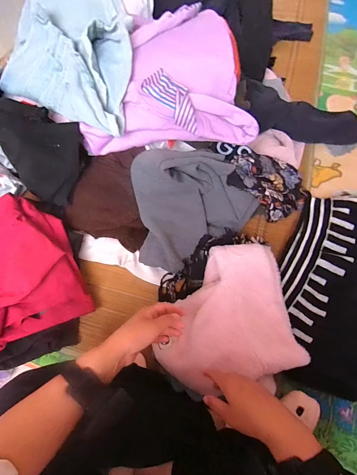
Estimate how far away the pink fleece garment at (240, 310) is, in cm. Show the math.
Edges: (154, 352), (308, 352)
Real size ≈ 29.8 cm
Apparent size = 308 - 154 = 154 px
Focal length ≈ 260 px
Depth = focal length × real size / apparent size = 260 × 29.8 / 154 = 50.3 cm
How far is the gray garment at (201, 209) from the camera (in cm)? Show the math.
Edges: (137, 206), (258, 206)
Real size ≈ 27.7 cm
Apparent size = 258 - 137 = 121 px
Depth = focal length × real size / apparent size = 260 × 27.7 / 121 = 59.5 cm
